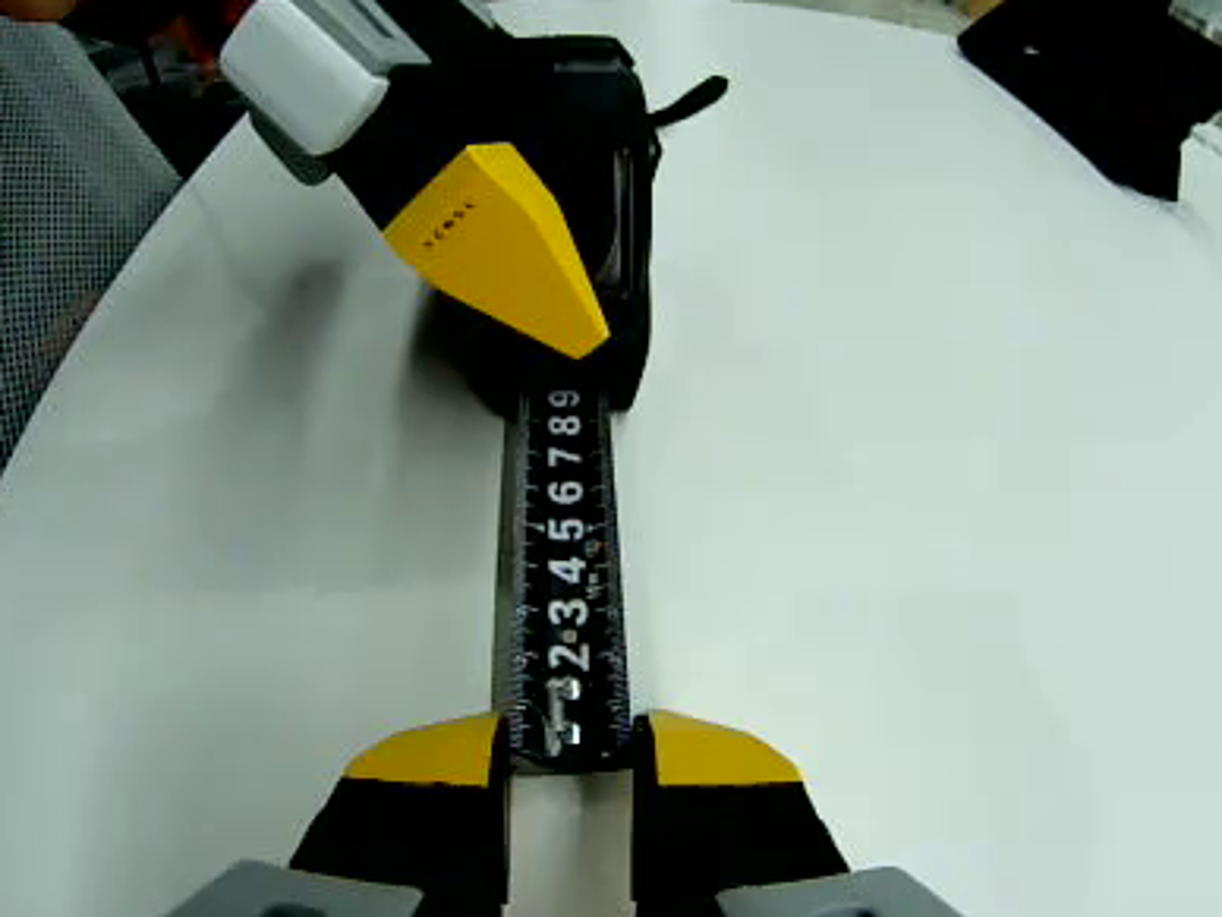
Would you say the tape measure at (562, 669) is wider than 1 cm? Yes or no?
yes
